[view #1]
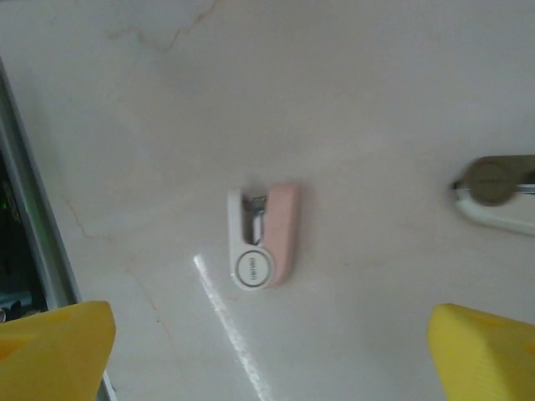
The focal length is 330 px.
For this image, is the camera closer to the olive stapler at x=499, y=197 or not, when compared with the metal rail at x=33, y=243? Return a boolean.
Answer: True
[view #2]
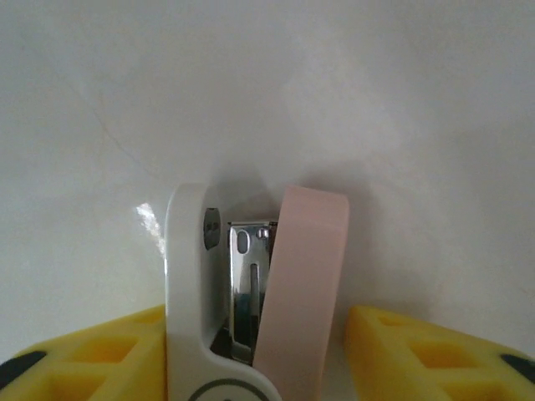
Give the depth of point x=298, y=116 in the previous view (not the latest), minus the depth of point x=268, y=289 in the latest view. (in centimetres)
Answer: 15.6 centimetres
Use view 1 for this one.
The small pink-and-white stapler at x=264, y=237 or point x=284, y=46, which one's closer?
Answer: The small pink-and-white stapler at x=264, y=237
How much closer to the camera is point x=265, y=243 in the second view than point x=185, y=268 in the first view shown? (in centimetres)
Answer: 15.1 centimetres
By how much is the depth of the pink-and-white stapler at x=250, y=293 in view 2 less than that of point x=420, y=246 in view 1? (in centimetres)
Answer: 11.1 centimetres
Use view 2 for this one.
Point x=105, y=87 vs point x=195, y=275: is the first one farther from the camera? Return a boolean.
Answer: True
